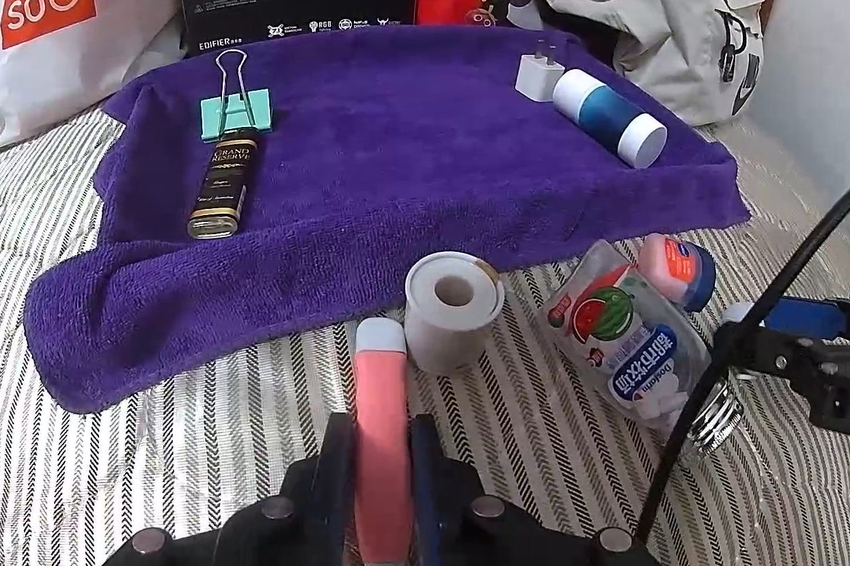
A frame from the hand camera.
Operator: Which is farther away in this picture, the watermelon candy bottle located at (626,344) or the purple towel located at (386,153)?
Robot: The purple towel.
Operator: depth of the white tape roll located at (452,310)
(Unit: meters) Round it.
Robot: 0.12 m.
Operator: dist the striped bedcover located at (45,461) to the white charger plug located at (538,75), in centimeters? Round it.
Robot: 35 cm.
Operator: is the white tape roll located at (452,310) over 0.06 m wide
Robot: No.
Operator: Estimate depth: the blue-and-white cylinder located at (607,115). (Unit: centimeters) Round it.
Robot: 20 cm.
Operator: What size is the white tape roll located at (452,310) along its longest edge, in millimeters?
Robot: 40 mm.
